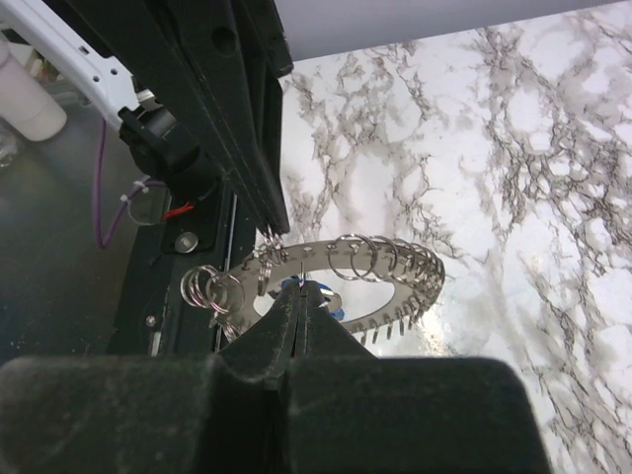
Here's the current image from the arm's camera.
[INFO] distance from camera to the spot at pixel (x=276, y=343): 0.087 m
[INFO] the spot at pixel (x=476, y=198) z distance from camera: 0.438 m
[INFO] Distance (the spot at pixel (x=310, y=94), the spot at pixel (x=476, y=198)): 0.300 m
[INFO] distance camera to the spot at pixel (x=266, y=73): 0.176 m
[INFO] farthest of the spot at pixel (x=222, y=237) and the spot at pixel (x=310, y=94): the spot at pixel (x=310, y=94)
